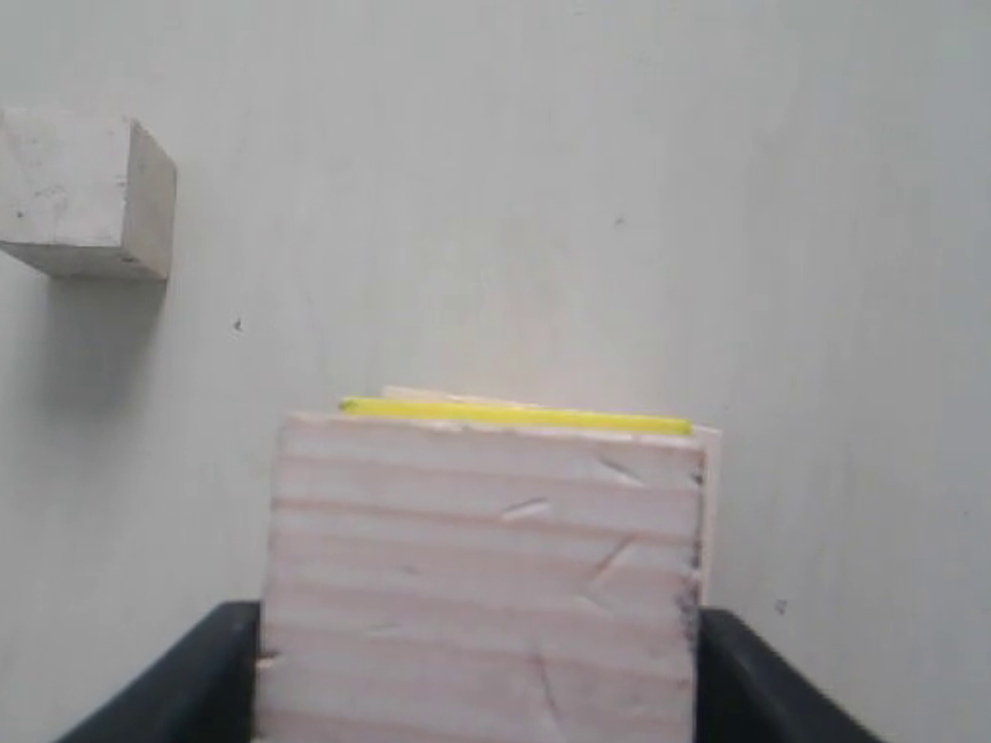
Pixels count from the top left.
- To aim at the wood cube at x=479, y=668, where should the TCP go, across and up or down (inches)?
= left by 0.0, up by 0.3
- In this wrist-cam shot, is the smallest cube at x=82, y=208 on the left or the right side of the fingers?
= left
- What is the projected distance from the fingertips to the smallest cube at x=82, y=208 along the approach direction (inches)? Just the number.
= 6.8
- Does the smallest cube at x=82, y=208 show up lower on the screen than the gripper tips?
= no
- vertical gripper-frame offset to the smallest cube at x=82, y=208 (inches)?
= up by 1.3
